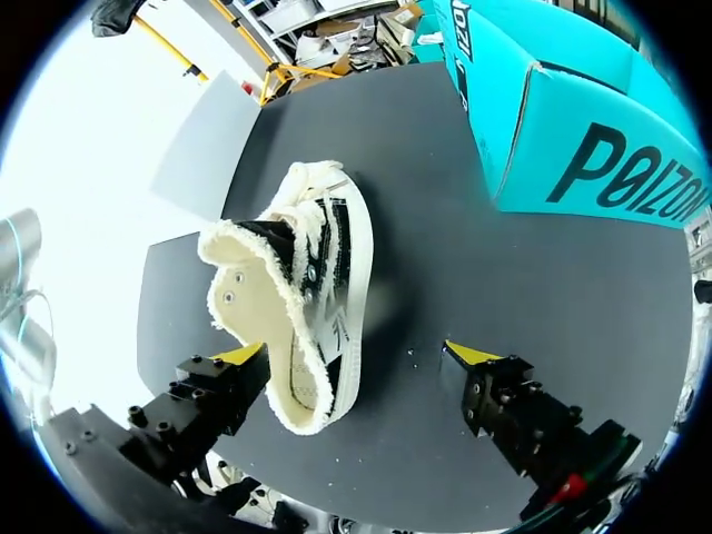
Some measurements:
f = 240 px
* **sensor-to-spot at (484, 446) distance:** 141 millimetres.
* **real distance the spot at (445, 83) to the spot at (239, 388):** 403 millimetres.
* **additional distance the spot at (263, 166) beyond the shoe located at (302, 288):** 199 millimetres.
* **the spot at (483, 442) z distance from camera:** 142 millimetres.
* **estimated 3D distance, the shoe located at (302, 288) to the spot at (484, 446):** 212 millimetres.
* **straight-line distance the spot at (278, 219) to the spot at (435, 302):** 147 millimetres.
* **nearer the camera, the spot at (445, 83) or the spot at (239, 388):** The spot at (239, 388).
